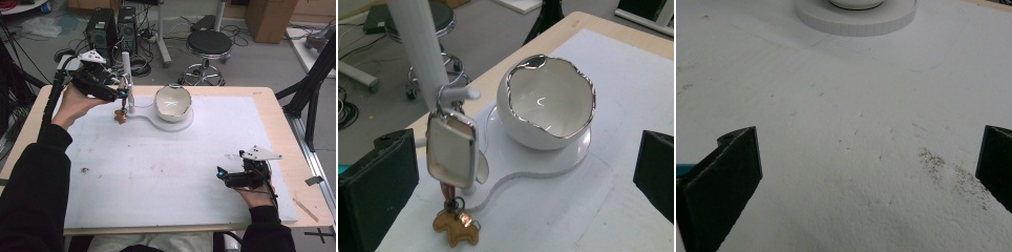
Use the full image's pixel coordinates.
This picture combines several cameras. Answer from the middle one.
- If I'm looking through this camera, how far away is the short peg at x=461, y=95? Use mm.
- About 134 mm.
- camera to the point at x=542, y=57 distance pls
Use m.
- About 0.295 m.
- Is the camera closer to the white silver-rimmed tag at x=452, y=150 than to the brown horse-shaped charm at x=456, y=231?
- Yes.
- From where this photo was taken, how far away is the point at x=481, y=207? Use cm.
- About 29.3 cm.
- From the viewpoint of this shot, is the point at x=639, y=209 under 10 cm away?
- No.
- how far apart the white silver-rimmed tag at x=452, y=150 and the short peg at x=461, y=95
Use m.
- About 0.059 m.
